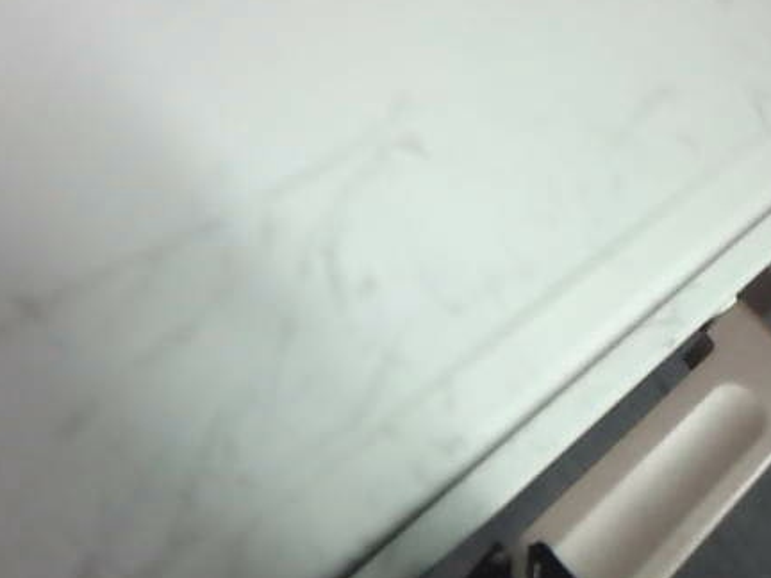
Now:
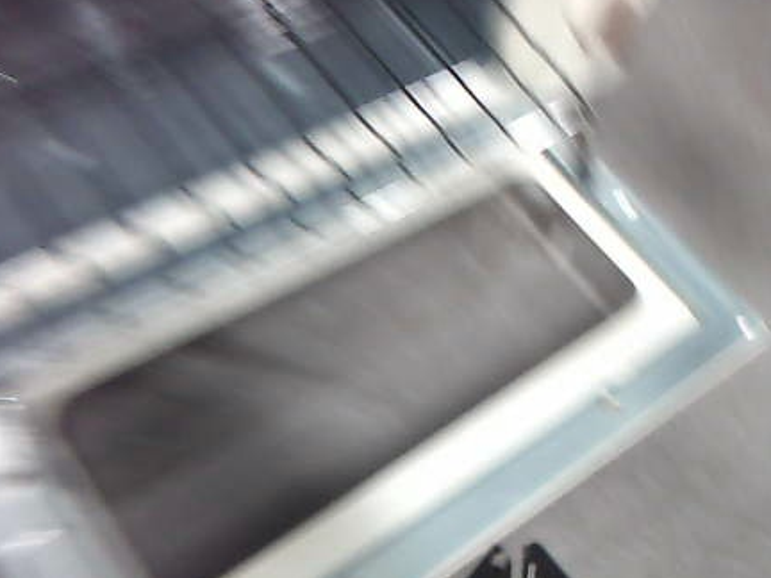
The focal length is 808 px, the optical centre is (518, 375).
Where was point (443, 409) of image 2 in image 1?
out of view
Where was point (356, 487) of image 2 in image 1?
out of view
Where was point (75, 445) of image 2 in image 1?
out of view
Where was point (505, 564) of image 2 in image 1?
on the gripper
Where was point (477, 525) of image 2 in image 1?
out of view
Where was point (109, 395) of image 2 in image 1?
out of view
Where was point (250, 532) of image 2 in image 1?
out of view
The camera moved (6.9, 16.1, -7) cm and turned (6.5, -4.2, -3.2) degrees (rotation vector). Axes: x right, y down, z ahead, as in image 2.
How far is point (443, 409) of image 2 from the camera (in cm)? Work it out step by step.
Match in image 1: out of view, so can't triangulate
Depth by eye ≈ 35.2 cm
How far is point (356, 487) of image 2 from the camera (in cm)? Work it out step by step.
Match in image 1: out of view, so can't triangulate
Depth by eye ≈ 32.7 cm
